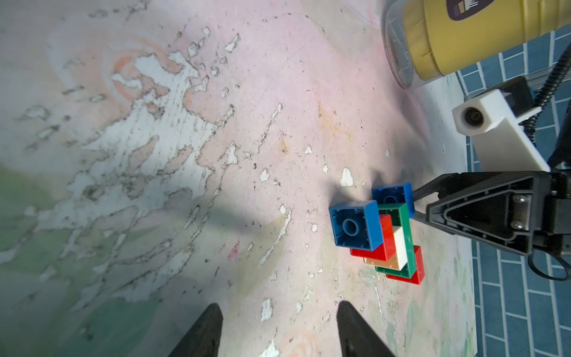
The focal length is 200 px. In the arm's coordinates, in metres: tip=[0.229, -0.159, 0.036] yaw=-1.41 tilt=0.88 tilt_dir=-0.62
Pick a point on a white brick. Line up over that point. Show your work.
White brick: at (400, 247)
Going straight down, the gripper lands at: (249, 289)
Error right in the picture ≈ 0.128 m
Error up in the picture ≈ 0.014 m
Picture right, in the arm's axes = (cos(yaw), sin(yaw)) = (cos(-1.41), sin(-1.41)) = (0.160, -0.987)
Picture up, in the arm's axes = (-sin(yaw), cos(yaw)) = (0.987, 0.160)
Move = error right · picture right + error up · picture up = 0.128 · (0.160, -0.987) + 0.014 · (0.987, 0.160) = (0.034, -0.124) m
Target = tip + move = (0.229, -0.159) + (0.034, -0.124) = (0.263, -0.283) m
Distance to move = √(0.034² + (-0.124)²) = 0.129 m
Lined up before moving (within 0.02 m)? 0.129 ≥ 0.02, so no
